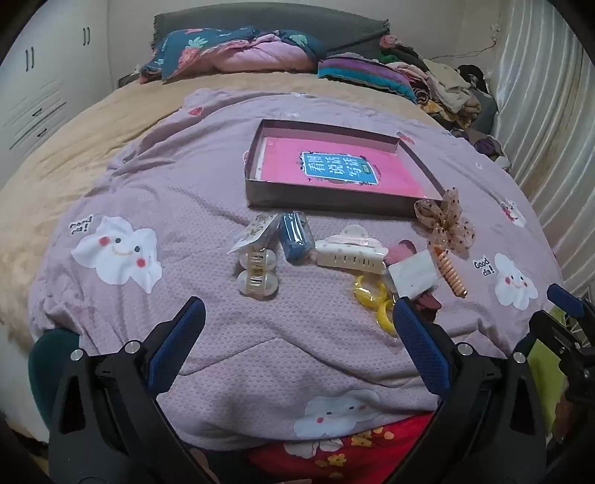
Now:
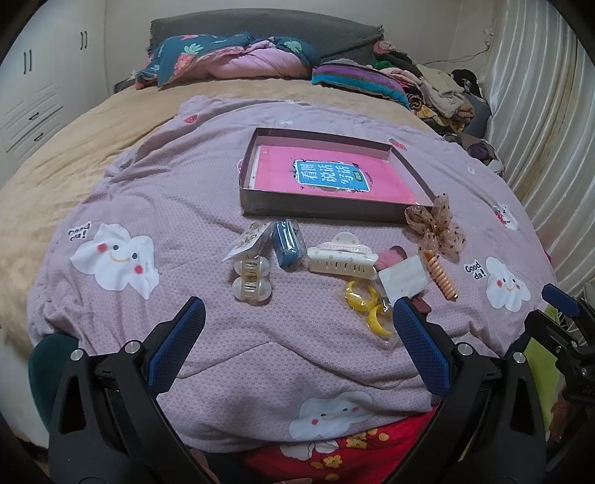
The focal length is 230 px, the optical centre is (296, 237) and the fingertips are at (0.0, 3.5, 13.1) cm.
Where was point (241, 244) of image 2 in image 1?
[246, 236]
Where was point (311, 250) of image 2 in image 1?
[319, 243]
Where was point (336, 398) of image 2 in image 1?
[343, 396]
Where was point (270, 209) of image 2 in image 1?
[277, 201]
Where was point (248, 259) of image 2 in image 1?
[254, 252]
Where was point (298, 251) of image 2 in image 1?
[306, 243]
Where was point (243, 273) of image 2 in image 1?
[248, 266]
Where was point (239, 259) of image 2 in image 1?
[245, 252]
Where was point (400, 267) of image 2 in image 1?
[410, 261]
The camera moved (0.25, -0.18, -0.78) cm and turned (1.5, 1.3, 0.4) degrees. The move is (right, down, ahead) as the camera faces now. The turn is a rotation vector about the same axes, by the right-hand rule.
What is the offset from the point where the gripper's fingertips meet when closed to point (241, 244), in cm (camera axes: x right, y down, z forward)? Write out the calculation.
Same point in image 1: (246, 236)
Lens distortion: small
Corrected for the turn = (246, 236) rotated by (-1.5, -1.3, -0.4) degrees = (241, 242)
Parallax in y = 242 - 244 = -2 px, too small to triangulate
Estimated depth ~ 22.1 cm
Right of the camera ~ -5.5 cm
Down from the camera ~ 0.7 cm
Offset = (right, down, depth) - fingertips = (-5.5, 0.7, 22.1) - (0.0, 3.5, 13.1) = (-5.5, -2.8, 9.0) cm
Between the fingers? no
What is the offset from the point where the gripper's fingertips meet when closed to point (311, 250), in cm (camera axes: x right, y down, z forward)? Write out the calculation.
Same point in image 1: (319, 243)
Lens distortion: small
Corrected for the turn = (319, 243) rotated by (-1.5, -1.3, -0.4) degrees = (314, 249)
Parallax in x = 314 - 311 = 3 px, too small to triangulate
Estimated depth ~ 24.2 cm
Right of the camera = (x - centre x) * depth / focal length = (311 - 296) * 24.2 / 230 = 1.6 cm
Down from the camera = (y - centre y) * depth / focal length = (250 - 237) * 24.2 / 230 = 1.4 cm
Offset = (right, down, depth) - fingertips = (1.6, 1.4, 24.2) - (0.0, 3.5, 13.1) = (1.6, -2.1, 11.1) cm
Between the fingers? no
